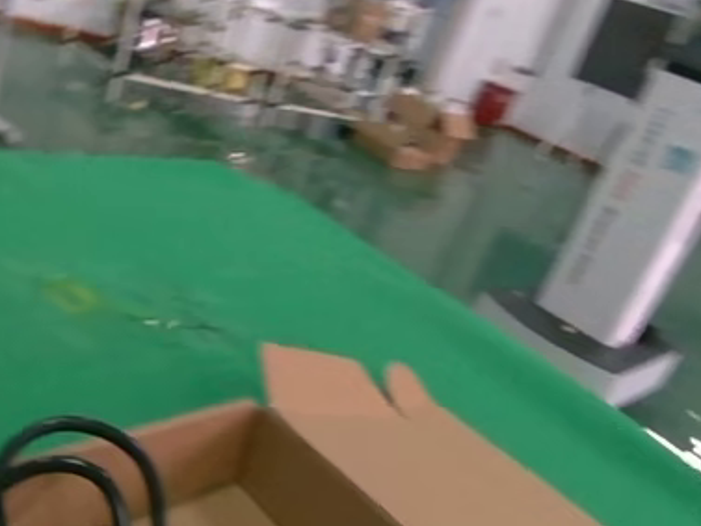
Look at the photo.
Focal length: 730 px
Measured from the camera, the surface at (501, 263) is 367cm away.
Compared with the surface at (424, 244), the surface at (475, 162) is farther from the lens by 211cm.
From the lens, the surface at (400, 499) is about 39cm away.
The surface at (170, 315) appears at a camera distance of 56cm.
The depth of the surface at (636, 21) is 611cm.
The surface at (616, 39) sits 620cm from the camera.
Straight-line distance, the surface at (170, 315) to the surface at (424, 244): 306cm.
